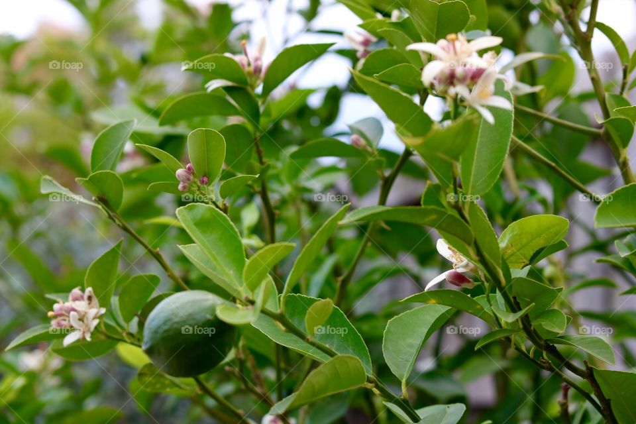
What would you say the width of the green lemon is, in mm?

50 millimeters

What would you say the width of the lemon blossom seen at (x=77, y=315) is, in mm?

40 millimeters

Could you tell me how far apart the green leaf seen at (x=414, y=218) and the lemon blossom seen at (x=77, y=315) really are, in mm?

255 millimeters

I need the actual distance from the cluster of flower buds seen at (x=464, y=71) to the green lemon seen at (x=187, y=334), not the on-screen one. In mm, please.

221 millimeters

